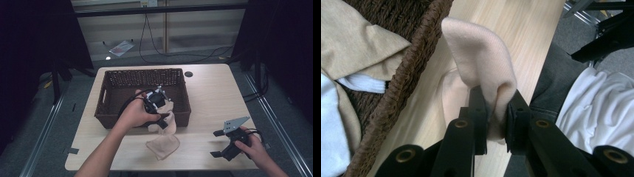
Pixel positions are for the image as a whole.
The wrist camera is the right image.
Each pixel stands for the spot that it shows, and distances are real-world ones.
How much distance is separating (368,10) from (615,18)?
145.8cm

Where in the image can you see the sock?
(483, 69)

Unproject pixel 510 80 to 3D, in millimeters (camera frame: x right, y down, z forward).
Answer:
(18, -4, 86)

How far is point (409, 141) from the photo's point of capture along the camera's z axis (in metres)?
0.21

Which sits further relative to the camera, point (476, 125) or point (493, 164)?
point (493, 164)

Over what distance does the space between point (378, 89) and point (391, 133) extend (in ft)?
0.19

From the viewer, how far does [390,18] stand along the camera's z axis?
206mm

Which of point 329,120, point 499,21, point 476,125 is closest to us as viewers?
point 476,125

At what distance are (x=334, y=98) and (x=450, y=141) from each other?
18.5 centimetres

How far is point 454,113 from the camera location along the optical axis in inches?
8.22

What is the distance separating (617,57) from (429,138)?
154.7cm

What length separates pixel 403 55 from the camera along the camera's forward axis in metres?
0.19

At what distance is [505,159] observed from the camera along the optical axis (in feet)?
0.81

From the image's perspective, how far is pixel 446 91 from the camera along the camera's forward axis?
221mm

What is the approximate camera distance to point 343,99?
178 millimetres

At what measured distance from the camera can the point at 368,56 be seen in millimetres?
173

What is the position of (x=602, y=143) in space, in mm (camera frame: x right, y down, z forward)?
(216, 95, 274)

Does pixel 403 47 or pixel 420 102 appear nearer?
pixel 403 47
